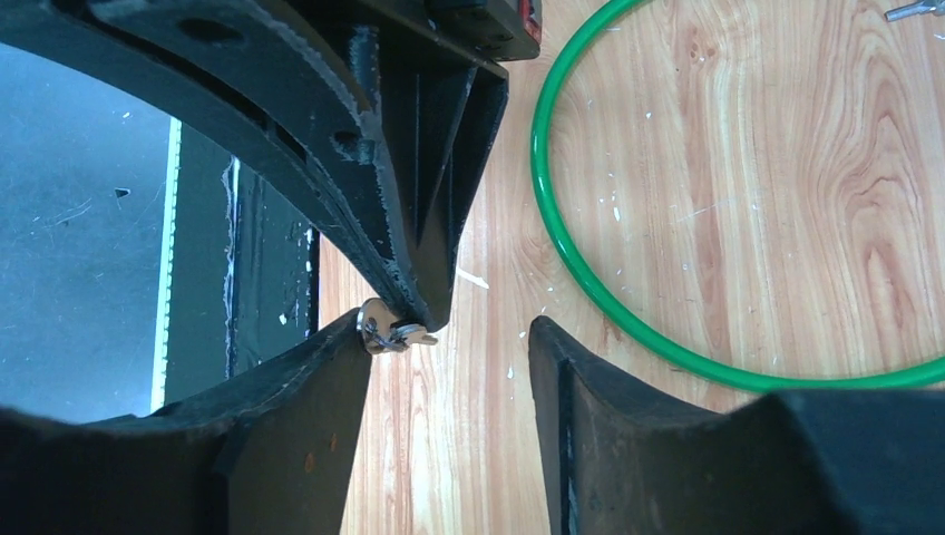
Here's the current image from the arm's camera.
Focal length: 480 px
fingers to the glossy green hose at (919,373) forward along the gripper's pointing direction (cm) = 4.1
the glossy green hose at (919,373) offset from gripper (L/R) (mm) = right by 256
